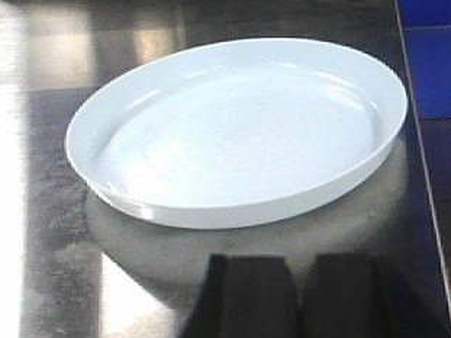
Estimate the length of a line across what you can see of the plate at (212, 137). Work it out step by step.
Physical span ≈ 17.3 cm
Edge pixels: (68, 158), (406, 110)
Span in the image = sqrt((406 - 68)^2 + (158 - 110)^2) = 341 px
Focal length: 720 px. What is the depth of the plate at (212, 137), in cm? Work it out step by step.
Depth = focal length * physical span / span in the image = 720 * 17.3 / 341 = 36.5 cm
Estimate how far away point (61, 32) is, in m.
0.569
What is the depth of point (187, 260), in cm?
31.1
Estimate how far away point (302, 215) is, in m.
0.333
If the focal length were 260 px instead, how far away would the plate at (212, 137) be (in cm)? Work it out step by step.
Depth = focal length * physical span / span in the image = 260 * 17.3 / 341 = 13.2 cm
